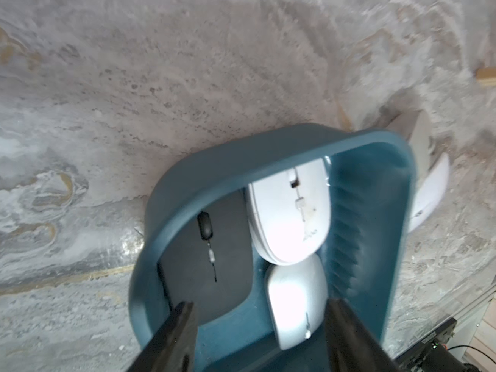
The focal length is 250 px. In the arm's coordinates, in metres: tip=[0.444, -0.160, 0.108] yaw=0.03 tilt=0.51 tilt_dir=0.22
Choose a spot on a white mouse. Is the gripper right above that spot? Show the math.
White mouse: at (288, 199)
Going straight down, the gripper lands at: (208, 221)
Offset right in the picture ~ 0.051 m
Offset up in the picture ~ 0.001 m
Picture right, in the arm's axes = (cos(yaw), sin(yaw)) = (cos(0.03), sin(0.03)) = (1.000, 0.030)
Picture up, in the arm's axes = (-sin(yaw), cos(yaw)) = (-0.030, 1.000)
Move = offset right * picture right + offset up * picture up = 0.051 * (1.000, 0.030) + 0.001 * (-0.030, 1.000) = (0.051, 0.003) m
New position = tip + move = (0.444, -0.160) + (0.051, 0.003) = (0.495, -0.157) m
Distance to move = sqrt(0.051**2 + 0.003**2) = 0.051 m
Lined up (within 0.02 m)? 0.051 >= 0.02, so no
